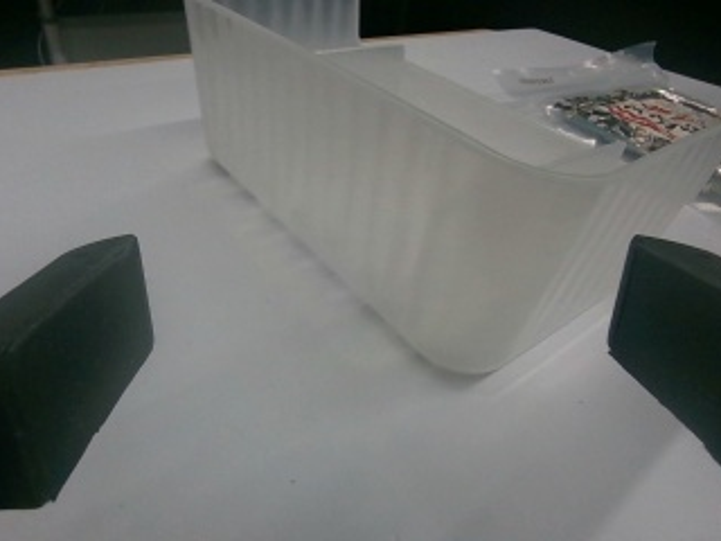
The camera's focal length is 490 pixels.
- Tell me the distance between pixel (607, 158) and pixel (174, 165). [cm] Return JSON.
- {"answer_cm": 23.1}
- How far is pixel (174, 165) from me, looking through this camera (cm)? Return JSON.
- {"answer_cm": 28.5}
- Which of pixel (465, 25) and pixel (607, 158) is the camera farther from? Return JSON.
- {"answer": "pixel (465, 25)"}
